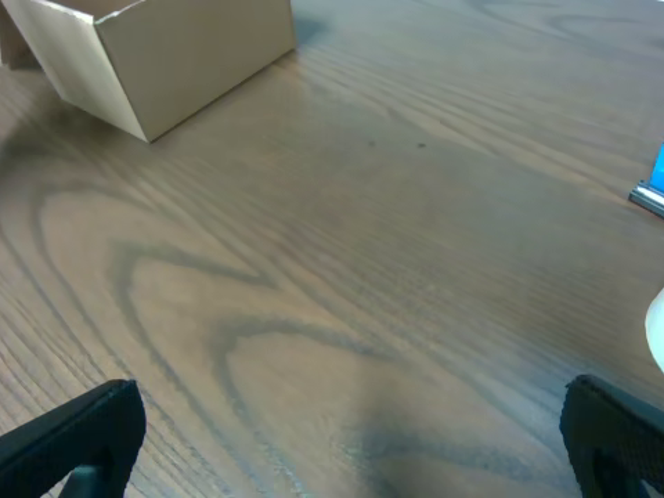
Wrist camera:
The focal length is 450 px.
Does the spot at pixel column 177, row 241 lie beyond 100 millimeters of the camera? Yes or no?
yes
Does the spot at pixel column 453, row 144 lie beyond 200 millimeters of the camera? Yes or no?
yes
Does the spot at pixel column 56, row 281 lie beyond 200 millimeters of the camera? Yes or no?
yes
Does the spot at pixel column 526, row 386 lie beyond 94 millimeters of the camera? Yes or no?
yes
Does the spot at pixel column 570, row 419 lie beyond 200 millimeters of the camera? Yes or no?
no
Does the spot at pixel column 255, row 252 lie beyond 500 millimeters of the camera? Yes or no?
no
